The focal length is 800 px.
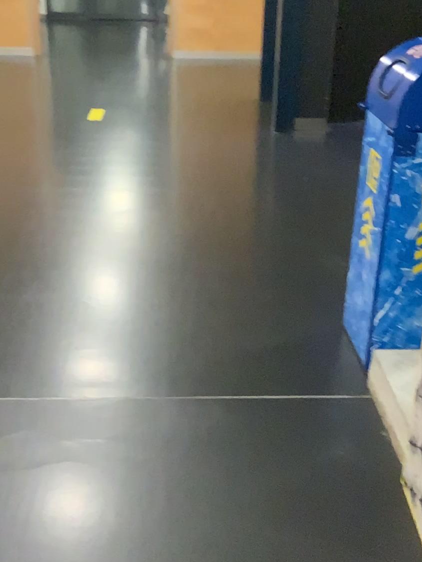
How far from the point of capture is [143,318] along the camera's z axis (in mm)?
3167

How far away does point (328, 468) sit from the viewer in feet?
7.59

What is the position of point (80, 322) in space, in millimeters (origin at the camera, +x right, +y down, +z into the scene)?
(-511, 161, 3122)

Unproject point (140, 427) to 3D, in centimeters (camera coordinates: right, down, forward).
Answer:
(-22, 46, 248)

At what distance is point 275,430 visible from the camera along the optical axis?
248cm

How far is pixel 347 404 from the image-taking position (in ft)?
8.61

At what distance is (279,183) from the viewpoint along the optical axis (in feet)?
16.2

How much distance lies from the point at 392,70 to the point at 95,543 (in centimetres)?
166

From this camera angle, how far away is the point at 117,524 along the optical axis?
207 cm

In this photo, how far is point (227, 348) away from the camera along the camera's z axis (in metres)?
2.95

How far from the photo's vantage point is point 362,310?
108 inches

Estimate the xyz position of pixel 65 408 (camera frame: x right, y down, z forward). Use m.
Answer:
(-0.47, 0.41, 2.57)

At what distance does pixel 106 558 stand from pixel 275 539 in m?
0.43

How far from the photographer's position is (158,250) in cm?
383
